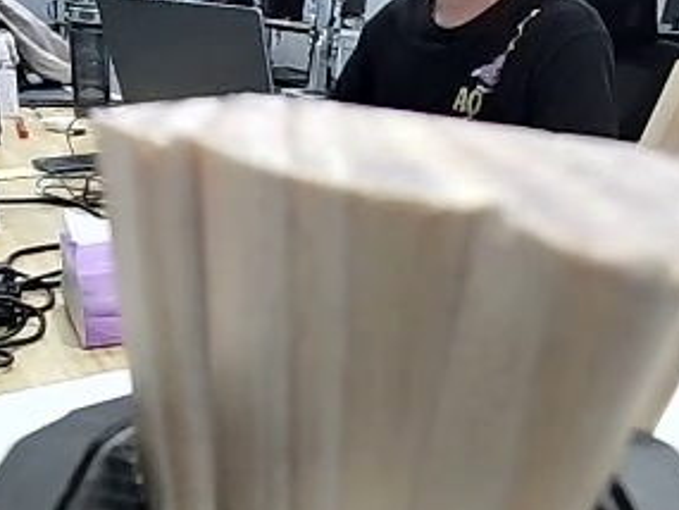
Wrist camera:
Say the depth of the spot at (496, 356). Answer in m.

Its depth is about 0.055 metres.

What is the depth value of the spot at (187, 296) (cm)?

The depth is 6.2 centimetres.

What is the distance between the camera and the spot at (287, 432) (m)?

Somewhere near 0.063 metres.

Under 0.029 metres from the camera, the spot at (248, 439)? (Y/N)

N

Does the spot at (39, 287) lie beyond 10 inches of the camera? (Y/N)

Y

